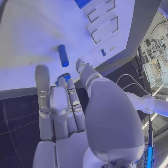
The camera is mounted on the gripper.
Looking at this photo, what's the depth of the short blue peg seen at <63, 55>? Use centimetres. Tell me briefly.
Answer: Roughly 12.8 centimeters from the viewpoint.
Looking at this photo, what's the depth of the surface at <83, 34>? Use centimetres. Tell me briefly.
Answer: Roughly 14.5 centimeters from the viewpoint.
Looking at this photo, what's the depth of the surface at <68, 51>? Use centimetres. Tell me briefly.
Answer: Roughly 17.5 centimeters from the viewpoint.
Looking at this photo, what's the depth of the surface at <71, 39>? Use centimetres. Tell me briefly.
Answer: Roughly 14.4 centimeters from the viewpoint.
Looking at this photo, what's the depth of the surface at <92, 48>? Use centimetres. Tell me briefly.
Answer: Roughly 20.4 centimeters from the viewpoint.
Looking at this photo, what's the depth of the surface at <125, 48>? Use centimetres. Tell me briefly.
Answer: Roughly 30.1 centimeters from the viewpoint.
